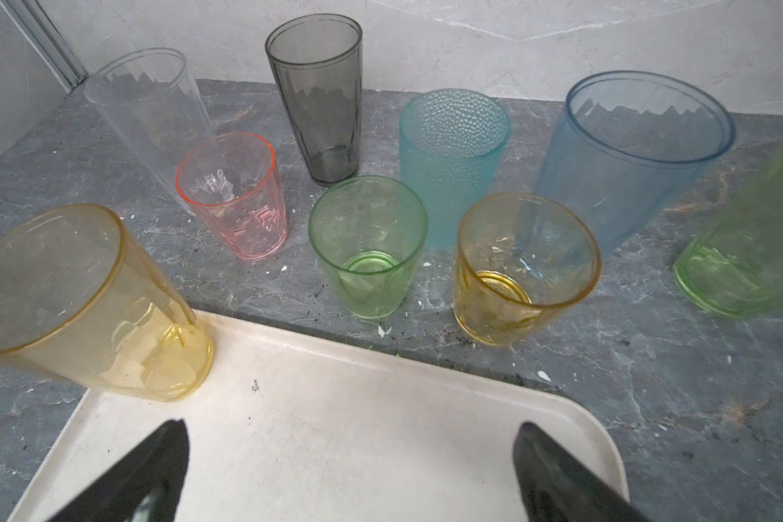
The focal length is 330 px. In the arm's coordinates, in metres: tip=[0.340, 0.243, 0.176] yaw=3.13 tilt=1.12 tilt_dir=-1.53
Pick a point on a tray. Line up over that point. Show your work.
Tray: at (359, 437)
Where the gripper would land: (377, 483)
Error right in the picture ≈ -0.012 m
Error up in the picture ≈ 0.026 m
Picture right, in the arm's axes = (cos(yaw), sin(yaw)) = (cos(3.13), sin(3.13)) = (-1.000, 0.012)
Picture up, in the arm's axes = (-sin(yaw), cos(yaw)) = (-0.012, -1.000)
Move = error right × picture right + error up × picture up = -0.012 × (-1.000, 0.012) + 0.026 × (-0.012, -1.000) = (0.012, -0.026) m
New position = tip + move = (0.340, 0.243) + (0.012, -0.026) = (0.352, 0.217) m
Length of the move = √(0.012² + (-0.026)²) = 0.029 m
Lined up already (within 0.02 m)? 0.029 ≥ 0.02, so no
